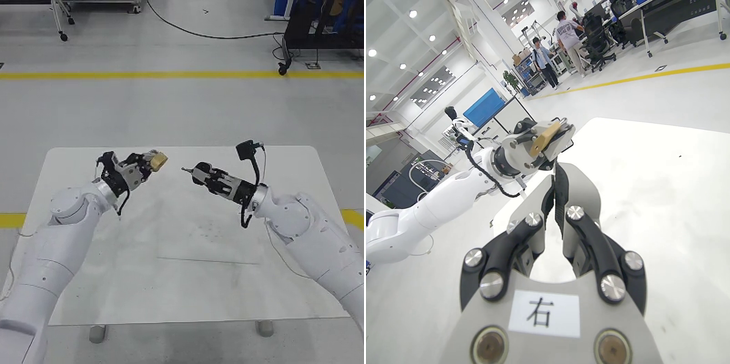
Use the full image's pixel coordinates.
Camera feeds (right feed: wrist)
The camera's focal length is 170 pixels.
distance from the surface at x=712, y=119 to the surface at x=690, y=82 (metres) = 0.69
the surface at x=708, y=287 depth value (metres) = 0.20
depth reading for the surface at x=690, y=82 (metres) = 1.54
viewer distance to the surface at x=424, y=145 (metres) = 6.05
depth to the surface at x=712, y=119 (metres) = 1.16
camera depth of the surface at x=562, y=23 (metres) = 3.48
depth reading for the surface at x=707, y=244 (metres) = 0.22
